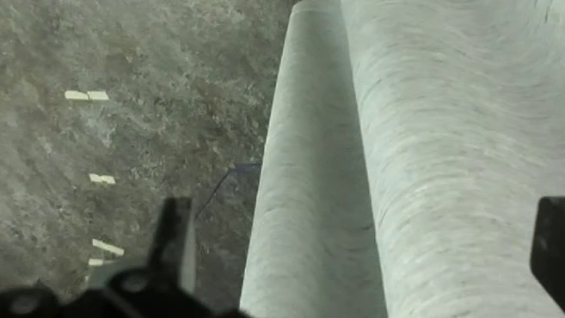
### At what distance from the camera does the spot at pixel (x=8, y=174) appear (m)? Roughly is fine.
1.99 meters

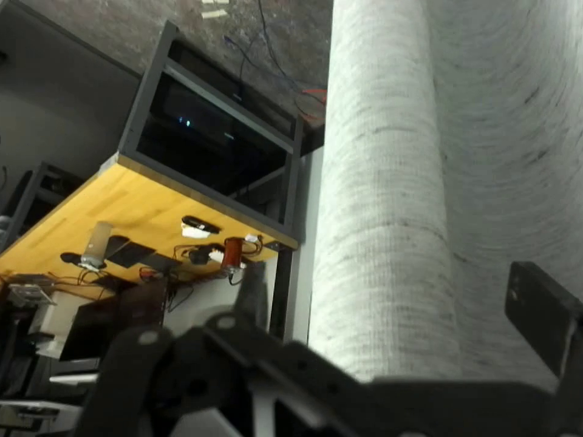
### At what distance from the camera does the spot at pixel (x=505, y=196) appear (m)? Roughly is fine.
0.28 meters

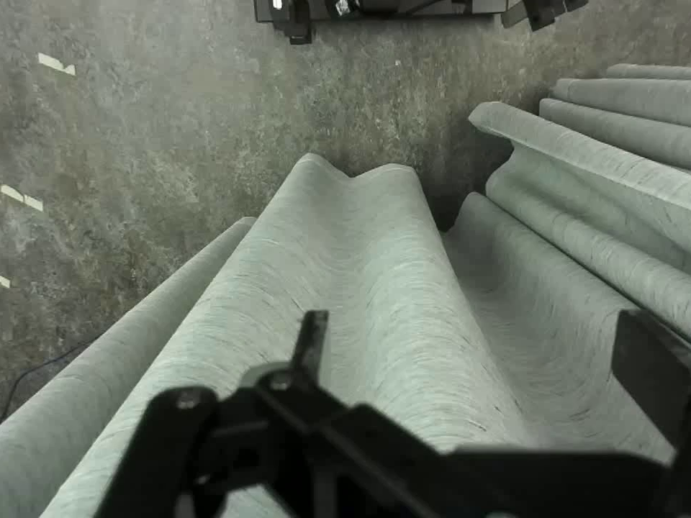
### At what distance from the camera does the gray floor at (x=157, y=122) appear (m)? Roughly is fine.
1.54 meters

